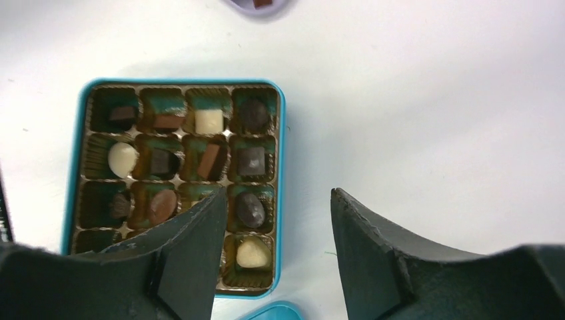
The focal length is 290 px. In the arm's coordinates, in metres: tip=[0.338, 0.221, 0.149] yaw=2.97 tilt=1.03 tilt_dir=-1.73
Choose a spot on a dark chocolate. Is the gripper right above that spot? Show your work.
Dark chocolate: at (250, 155)
Going straight down, the gripper lands at: (280, 196)
Error right in the picture ≈ -0.028 m
Error up in the picture ≈ 0.038 m
Picture right, in the arm's axes = (cos(yaw), sin(yaw)) = (cos(2.97), sin(2.97)) = (-0.985, 0.171)
Picture up, in the arm's axes = (-sin(yaw), cos(yaw)) = (-0.171, -0.985)
Move = error right * picture right + error up * picture up = -0.028 * (-0.985, 0.171) + 0.038 * (-0.171, -0.985) = (0.021, -0.042) m
New position = tip + move = (0.338, 0.221) + (0.021, -0.042) = (0.359, 0.179) m
Distance to move = sqrt(0.021^2 + (-0.042)^2) = 0.047 m
Lined up (within 0.02 m)? 0.047 >= 0.02, so no
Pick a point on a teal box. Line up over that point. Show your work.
Teal box: at (158, 99)
Going straight down, the gripper lands at: (280, 196)
Error right in the picture ≈ -0.116 m
Error up in the picture ≈ 0.090 m
Picture right, in the arm's axes = (cos(yaw), sin(yaw)) = (cos(2.97), sin(2.97)) = (-0.985, 0.171)
Picture up, in the arm's axes = (-sin(yaw), cos(yaw)) = (-0.171, -0.985)
Move = error right * picture right + error up * picture up = -0.116 * (-0.985, 0.171) + 0.090 * (-0.171, -0.985) = (0.099, -0.108) m
New position = tip + move = (0.338, 0.221) + (0.099, -0.108) = (0.437, 0.113) m
Distance to move = sqrt(0.099^2 + (-0.108)^2) = 0.147 m
Lined up before moving (within 0.02 m)? 0.147 >= 0.02, so no
